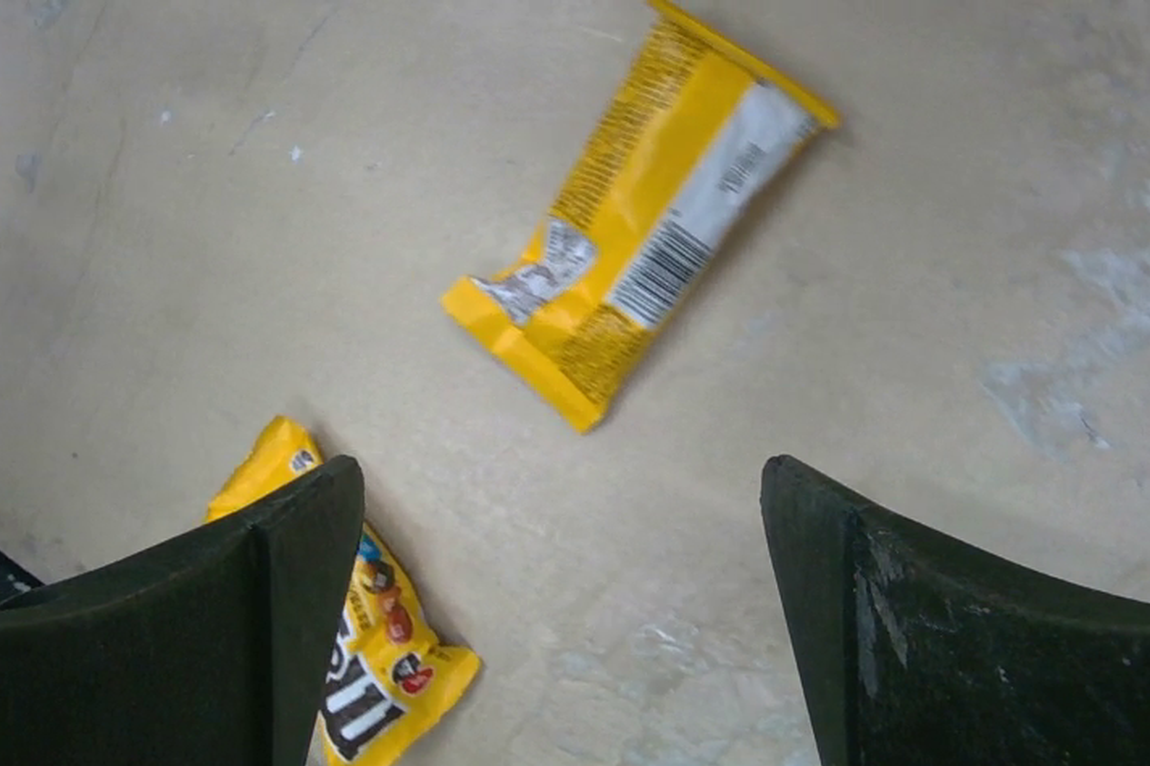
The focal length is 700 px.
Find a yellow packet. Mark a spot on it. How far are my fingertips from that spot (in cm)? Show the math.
Where the fingertips would meet: at (562, 470), depth ≈ 15.0 cm
Yellow packet: at (705, 124), depth ≈ 19.8 cm
Ahead = object depth - fingertip depth = 19.8 - 15.0 = 4.8 cm
Right of the fingertips ≈ 4.0 cm
Down from the fingertips ≈ -9.3 cm
Straight-line distance = √(ahead² + right² + down²) = √(4.8² + 4.0² + (-9.3)²) = 11.2 cm
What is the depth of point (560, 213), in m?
0.223
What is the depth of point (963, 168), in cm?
19.9
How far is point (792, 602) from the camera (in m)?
0.130
